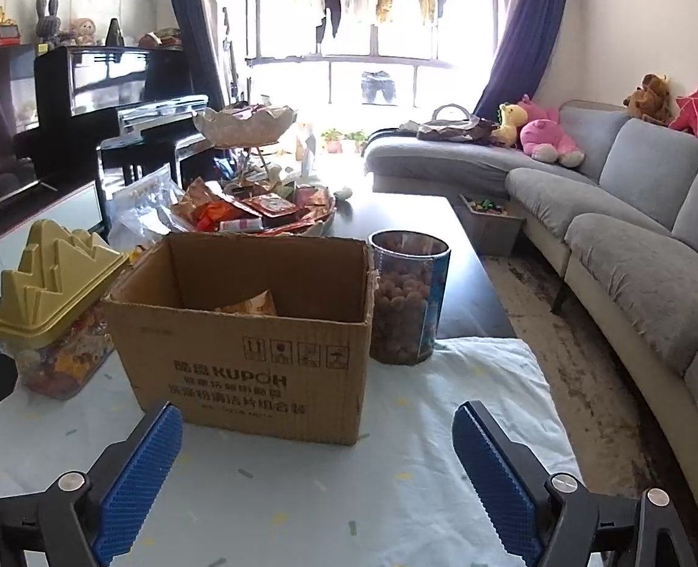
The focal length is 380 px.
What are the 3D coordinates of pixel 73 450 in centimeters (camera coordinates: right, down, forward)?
(-28.1, 17.2, 28.3)

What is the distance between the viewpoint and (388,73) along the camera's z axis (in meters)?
3.725

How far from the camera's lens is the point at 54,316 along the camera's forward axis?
32.0 cm

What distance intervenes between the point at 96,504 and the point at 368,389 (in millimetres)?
367

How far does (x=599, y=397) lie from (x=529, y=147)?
5.335 feet

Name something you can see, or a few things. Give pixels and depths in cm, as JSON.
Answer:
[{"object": "orange snack packet", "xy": [255, 304], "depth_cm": 40.8}, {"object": "yellow lid", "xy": [59, 291], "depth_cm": 33.8}, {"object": "open cardboard box", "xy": [251, 359], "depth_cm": 28.4}]

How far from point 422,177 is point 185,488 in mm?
1812

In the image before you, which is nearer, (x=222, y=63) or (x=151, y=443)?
(x=151, y=443)

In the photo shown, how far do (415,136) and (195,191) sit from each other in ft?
5.703

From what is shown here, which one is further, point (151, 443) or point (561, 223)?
point (561, 223)

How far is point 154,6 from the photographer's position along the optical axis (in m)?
2.086

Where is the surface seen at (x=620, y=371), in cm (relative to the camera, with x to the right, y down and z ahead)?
(90.4, 27.8, 98.6)

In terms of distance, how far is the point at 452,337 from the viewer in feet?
1.660

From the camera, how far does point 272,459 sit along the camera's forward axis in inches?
12.57

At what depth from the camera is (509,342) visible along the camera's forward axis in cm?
49.1

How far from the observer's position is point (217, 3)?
208.2 centimetres

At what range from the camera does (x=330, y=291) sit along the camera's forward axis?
1.358ft

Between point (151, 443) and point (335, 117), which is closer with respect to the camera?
point (151, 443)
